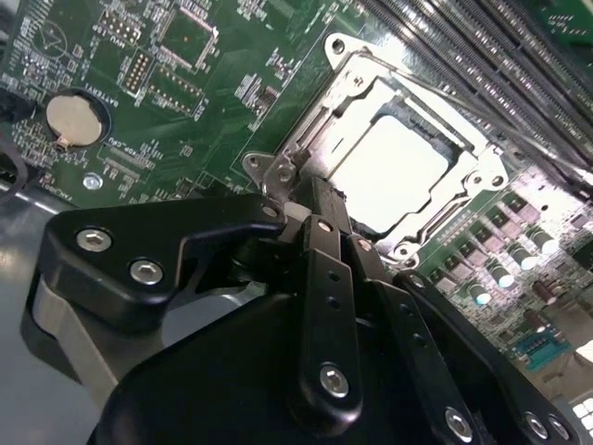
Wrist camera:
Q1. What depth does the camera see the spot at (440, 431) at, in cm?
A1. 6.1 centimetres

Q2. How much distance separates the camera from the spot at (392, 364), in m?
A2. 0.079 metres

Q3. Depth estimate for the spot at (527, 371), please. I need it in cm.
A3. 22.6 centimetres

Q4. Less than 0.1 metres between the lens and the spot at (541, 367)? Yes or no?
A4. No

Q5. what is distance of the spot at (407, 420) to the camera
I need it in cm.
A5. 6.7 centimetres

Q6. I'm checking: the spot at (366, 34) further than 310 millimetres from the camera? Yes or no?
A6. No

